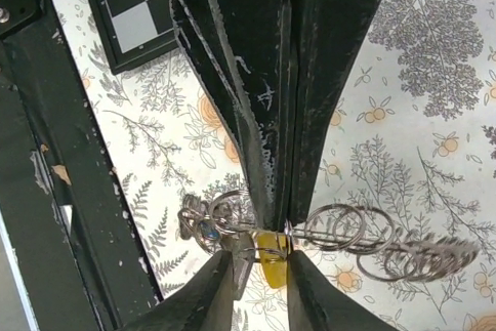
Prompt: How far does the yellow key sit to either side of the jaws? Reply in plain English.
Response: 0.4 cm right.

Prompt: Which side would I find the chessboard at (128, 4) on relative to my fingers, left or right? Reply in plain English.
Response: The answer is left.

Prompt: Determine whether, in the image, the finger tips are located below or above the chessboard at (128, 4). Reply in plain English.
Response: In the image, the finger tips are below the chessboard at (128, 4).

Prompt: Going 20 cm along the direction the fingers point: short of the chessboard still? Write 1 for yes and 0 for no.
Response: 1

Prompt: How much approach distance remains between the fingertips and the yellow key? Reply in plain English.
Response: Around 1.2 cm forward.

